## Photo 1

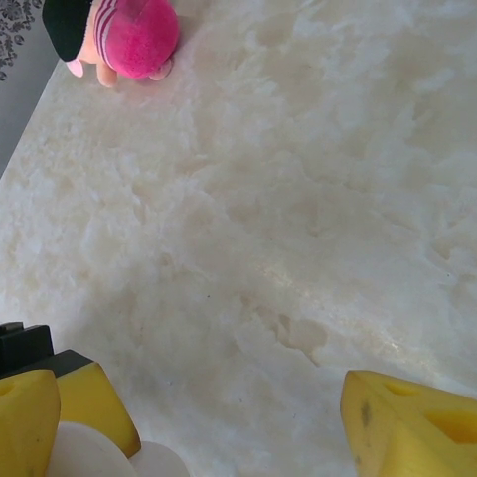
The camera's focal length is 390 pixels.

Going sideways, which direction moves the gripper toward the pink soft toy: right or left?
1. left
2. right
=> 1
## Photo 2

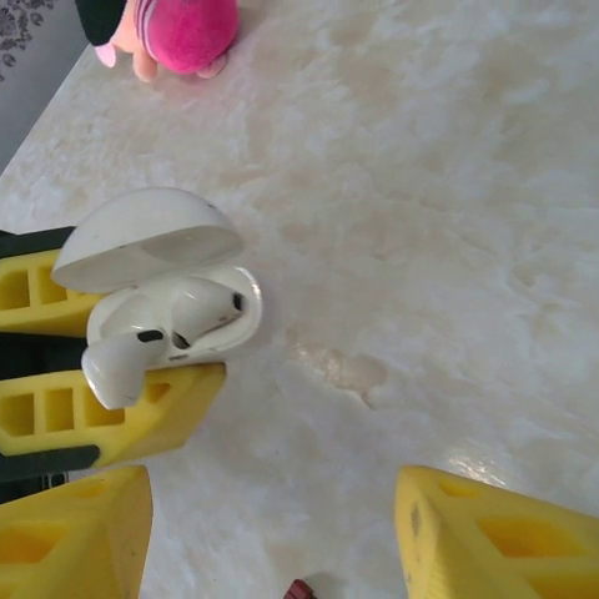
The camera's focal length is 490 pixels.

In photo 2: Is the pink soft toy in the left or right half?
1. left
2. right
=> 1
